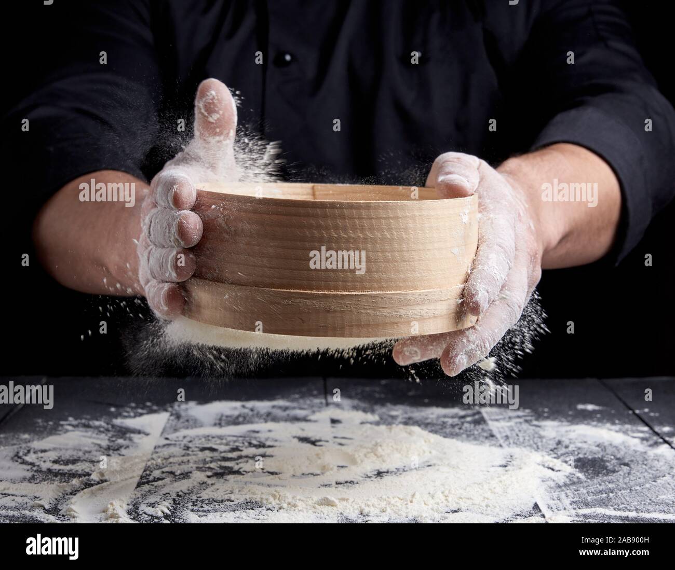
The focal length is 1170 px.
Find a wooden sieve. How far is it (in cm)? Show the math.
Pixel: (332, 260)
Edge pixels: (198, 258), (472, 260)
Size in pixels = sqrt((472 - 198)^2 + (260 - 258)^2) = 274 px
True size: about 20.0 cm
Distance = focal length * true size / size in pixels = 1170 * 20.0 / 274 = 85.4 cm
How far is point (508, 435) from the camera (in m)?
1.148
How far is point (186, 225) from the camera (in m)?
0.867
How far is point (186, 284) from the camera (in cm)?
90.3
